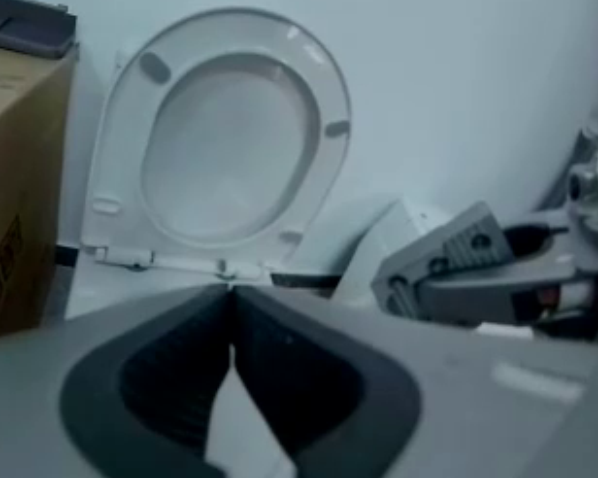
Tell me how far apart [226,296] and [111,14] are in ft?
1.816

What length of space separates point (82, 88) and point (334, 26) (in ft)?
1.828

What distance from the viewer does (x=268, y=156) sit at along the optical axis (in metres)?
0.422

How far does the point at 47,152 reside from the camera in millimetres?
376

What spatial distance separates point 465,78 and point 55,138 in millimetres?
1103

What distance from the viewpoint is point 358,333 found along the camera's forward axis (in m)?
0.084

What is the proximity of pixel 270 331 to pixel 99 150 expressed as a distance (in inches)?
13.01

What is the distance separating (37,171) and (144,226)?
22.0 cm

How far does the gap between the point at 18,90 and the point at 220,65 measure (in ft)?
0.837

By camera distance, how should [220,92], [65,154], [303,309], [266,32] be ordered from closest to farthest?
[303,309] → [266,32] → [220,92] → [65,154]

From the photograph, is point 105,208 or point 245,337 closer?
point 245,337

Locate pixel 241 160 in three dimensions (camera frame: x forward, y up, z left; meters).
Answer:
(0.408, 0.112, 0.081)

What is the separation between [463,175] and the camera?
113.6cm

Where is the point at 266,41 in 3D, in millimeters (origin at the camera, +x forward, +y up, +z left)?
(295, 233, 30)

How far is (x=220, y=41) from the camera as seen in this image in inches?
10.71

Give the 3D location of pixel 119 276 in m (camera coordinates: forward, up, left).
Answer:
(0.432, -0.077, 0.283)

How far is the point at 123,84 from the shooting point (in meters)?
0.256

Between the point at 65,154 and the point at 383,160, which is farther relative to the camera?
the point at 383,160

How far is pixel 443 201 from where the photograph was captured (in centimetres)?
118.8

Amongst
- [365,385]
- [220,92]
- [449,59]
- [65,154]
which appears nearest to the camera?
[365,385]

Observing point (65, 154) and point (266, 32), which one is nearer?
point (266, 32)

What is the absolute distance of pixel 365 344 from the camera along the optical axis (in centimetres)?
7.8

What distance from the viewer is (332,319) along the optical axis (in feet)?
0.300
